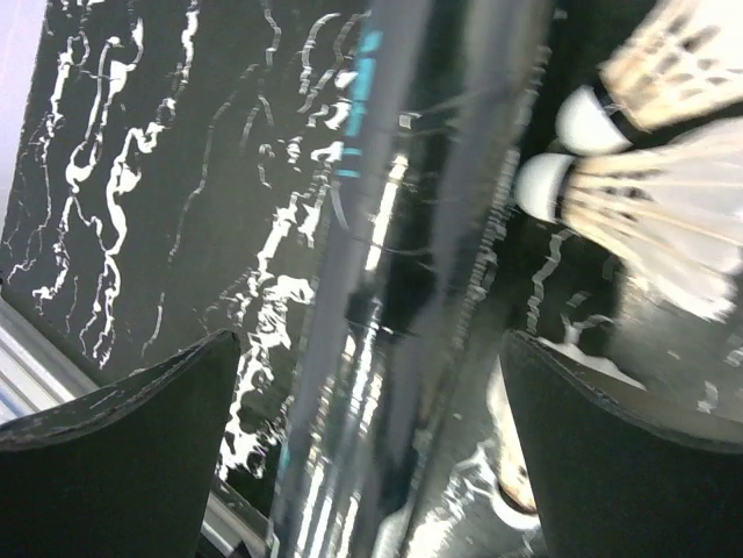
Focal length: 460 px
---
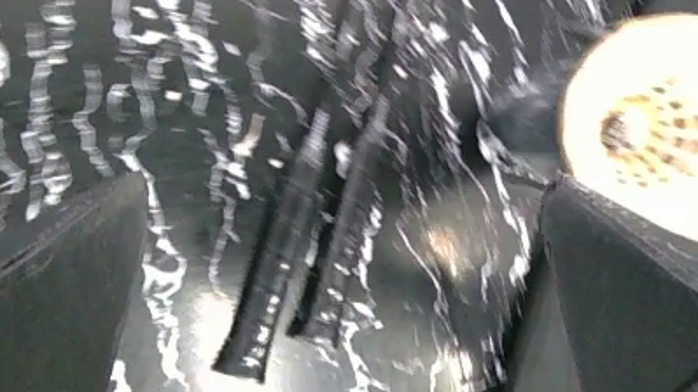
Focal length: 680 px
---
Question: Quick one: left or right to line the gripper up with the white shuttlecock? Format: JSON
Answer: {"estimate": "right"}

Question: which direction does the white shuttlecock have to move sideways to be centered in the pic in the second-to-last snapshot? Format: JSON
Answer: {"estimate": "left"}

